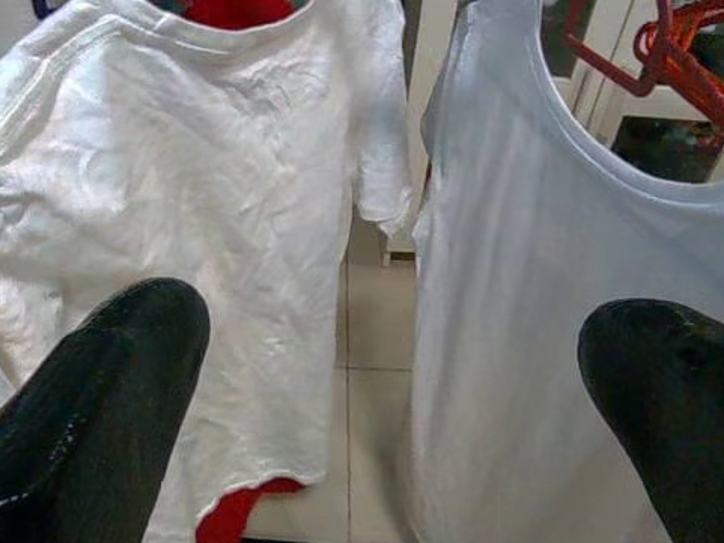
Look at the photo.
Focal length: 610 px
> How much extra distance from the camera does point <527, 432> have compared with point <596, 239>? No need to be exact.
Around 12 centimetres
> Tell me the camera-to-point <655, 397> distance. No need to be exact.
Around 8 centimetres
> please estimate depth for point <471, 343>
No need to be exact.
Around 55 centimetres
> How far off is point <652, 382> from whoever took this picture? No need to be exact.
Around 8 centimetres
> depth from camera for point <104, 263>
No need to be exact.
Around 35 centimetres
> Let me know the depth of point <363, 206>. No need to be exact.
Around 57 centimetres
